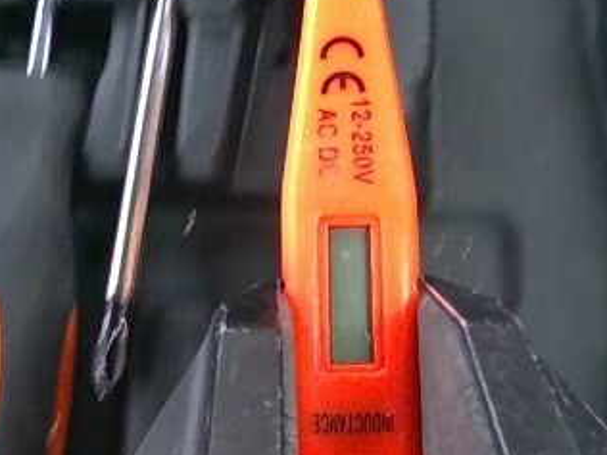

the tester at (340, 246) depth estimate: 90mm
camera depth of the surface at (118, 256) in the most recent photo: 118mm
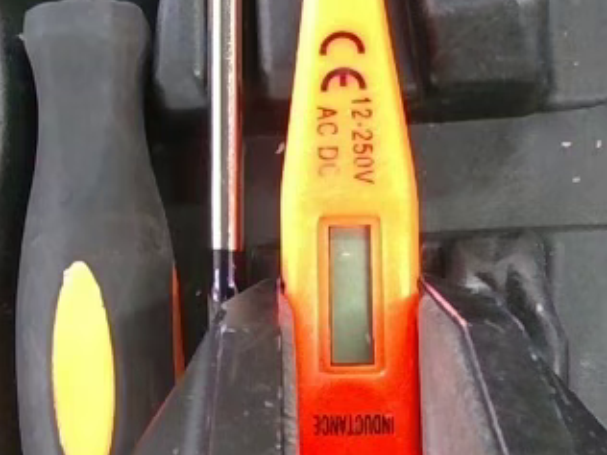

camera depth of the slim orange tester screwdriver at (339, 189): 92mm
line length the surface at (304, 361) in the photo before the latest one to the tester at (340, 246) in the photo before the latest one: 14mm
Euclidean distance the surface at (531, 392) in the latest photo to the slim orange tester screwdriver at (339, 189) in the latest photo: 34mm
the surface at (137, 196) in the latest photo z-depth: 107mm
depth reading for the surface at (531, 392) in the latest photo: 71mm
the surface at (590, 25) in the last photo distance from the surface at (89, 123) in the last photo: 76mm
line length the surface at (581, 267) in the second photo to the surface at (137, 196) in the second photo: 66mm
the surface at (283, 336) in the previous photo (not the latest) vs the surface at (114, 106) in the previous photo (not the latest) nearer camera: The surface at (283, 336) in the previous photo (not the latest)
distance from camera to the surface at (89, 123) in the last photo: 107mm
